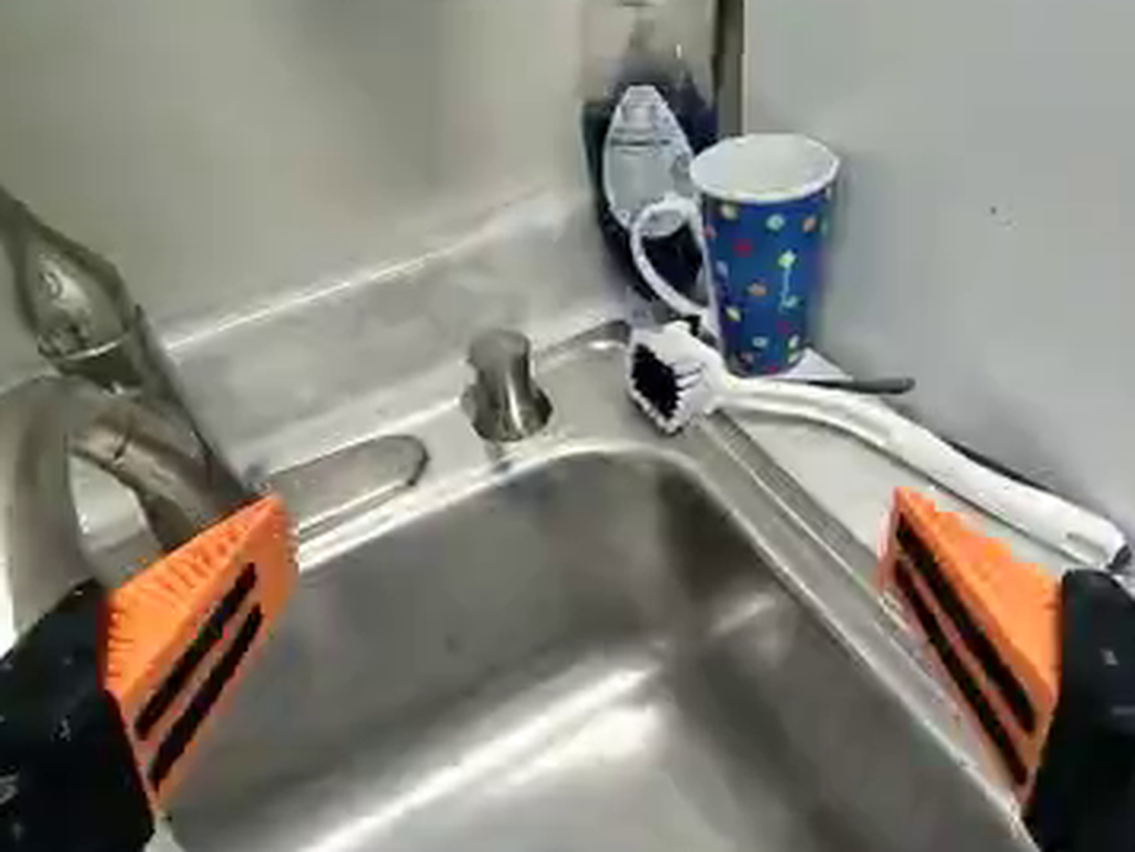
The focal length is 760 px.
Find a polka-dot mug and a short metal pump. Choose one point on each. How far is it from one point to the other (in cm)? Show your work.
Polka-dot mug: pixel (764, 252), depth ≈ 45.2 cm
Short metal pump: pixel (507, 392), depth ≈ 48.6 cm
Difference in the image plane ≈ 17.9 cm
Depth difference = 48.6 - 45.2 = 3.4 cm
Distance = sqrt(difference in the image plane^2 + depth difference^2) = sqrt(17.9^2 + 3.4^2) = 18.2 cm
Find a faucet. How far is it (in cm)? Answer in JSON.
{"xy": [17, 497], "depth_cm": 21.8}
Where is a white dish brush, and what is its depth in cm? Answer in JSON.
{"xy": [936, 449], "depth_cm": 42.4}
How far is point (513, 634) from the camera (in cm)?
52.8
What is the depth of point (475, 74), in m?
0.499
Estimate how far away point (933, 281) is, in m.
0.429
